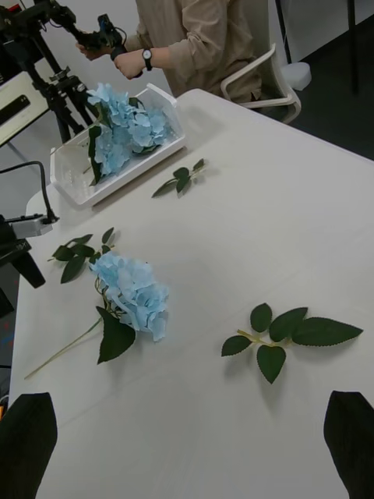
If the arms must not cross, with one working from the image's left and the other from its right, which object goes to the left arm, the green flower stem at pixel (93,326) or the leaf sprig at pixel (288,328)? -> the green flower stem
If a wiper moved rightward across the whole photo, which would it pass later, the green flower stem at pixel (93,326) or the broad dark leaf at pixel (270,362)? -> the broad dark leaf
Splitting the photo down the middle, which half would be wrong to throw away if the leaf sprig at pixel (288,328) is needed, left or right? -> right
